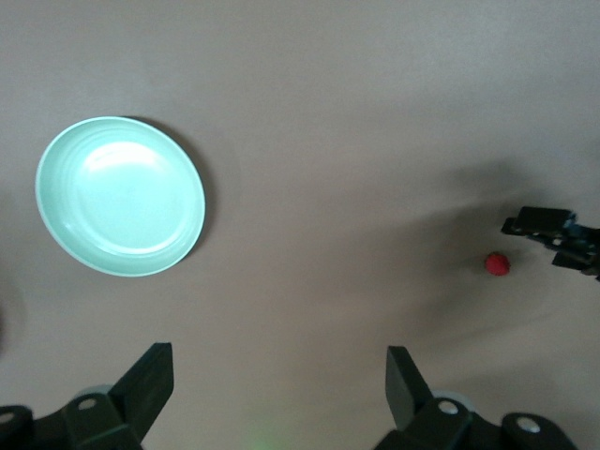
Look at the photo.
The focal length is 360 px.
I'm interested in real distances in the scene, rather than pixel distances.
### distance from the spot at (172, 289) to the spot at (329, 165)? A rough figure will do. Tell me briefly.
Straight line: 28 centimetres.

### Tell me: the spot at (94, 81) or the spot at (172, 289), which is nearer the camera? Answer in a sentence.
It looks like the spot at (94, 81) is nearer.

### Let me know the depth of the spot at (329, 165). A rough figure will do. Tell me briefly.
Approximately 47 centimetres.

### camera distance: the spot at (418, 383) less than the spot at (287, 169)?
Yes

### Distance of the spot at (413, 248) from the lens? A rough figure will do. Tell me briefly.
About 51 centimetres from the camera.

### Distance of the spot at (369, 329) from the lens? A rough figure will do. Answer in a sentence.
I'd estimate 55 centimetres.

